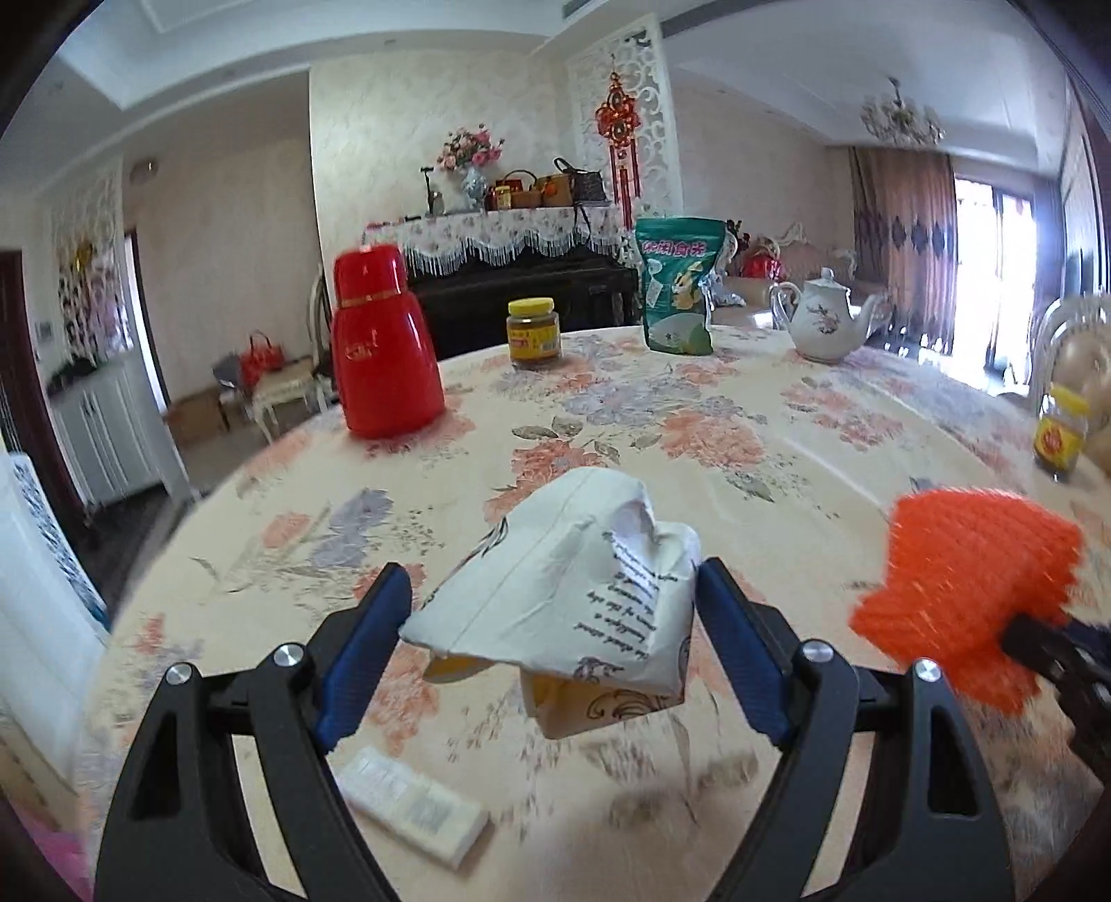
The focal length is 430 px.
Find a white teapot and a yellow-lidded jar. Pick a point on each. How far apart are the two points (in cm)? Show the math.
White teapot: pixel (823, 330), depth ≈ 60.5 cm
Yellow-lidded jar: pixel (534, 320), depth ≈ 66.0 cm
Offset in the image plane ≈ 49.3 cm
Depth offset = 66.0 − 60.5 = 5.5 cm
Distance = √(offset in the image plane² + depth offset²) = √(49.3² + 5.5²) = 49.6 cm
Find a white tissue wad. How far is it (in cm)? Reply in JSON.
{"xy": [576, 590], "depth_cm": 9.1}
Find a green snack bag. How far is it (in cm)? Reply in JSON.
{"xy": [680, 248], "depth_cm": 64.8}
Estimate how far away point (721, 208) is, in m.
3.184
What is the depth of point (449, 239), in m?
2.051
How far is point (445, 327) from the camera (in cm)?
209.9
